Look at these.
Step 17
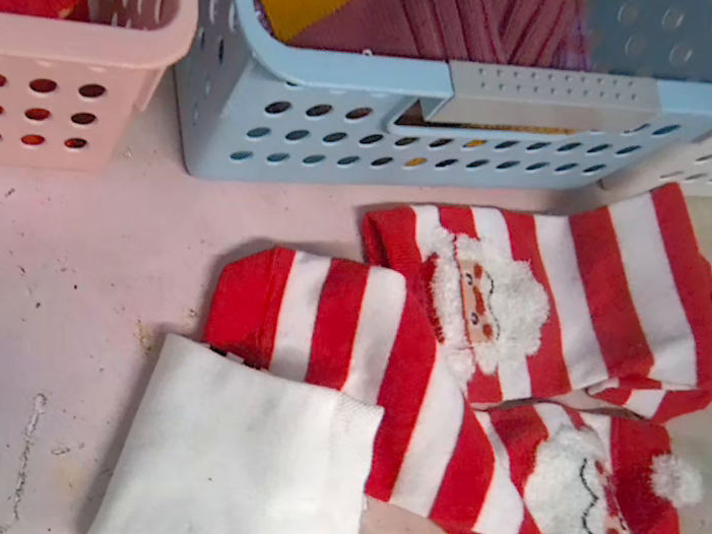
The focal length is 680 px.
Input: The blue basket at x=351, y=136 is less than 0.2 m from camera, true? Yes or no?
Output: No
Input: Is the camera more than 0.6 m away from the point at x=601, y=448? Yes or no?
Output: No
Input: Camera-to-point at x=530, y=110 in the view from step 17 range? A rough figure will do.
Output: 0.25 m.
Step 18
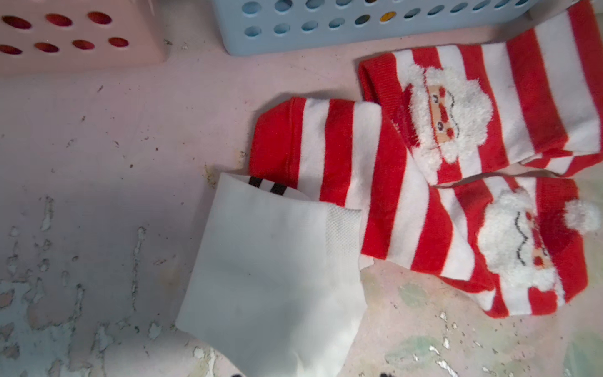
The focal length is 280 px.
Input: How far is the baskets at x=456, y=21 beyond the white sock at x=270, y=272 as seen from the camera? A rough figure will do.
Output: The baskets at x=456, y=21 are farther by 0.04 m.
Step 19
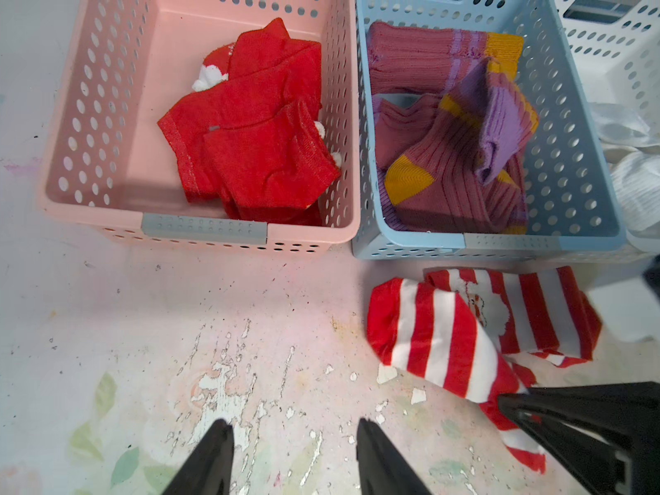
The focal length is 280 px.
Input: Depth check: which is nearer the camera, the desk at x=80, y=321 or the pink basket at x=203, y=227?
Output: The pink basket is in front.
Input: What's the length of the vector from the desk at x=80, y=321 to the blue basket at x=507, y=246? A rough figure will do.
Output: approx 0.34 m
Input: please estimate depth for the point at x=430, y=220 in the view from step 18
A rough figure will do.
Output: The camera is 0.14 m from the point at x=430, y=220 in the view from step 18.
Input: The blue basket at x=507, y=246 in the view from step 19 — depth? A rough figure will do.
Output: It's about 0.22 m away.
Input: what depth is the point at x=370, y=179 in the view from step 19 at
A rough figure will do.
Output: Somewhere near 0.22 m.
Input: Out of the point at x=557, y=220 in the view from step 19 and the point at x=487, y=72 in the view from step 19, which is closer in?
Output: Should be the point at x=487, y=72 in the view from step 19.
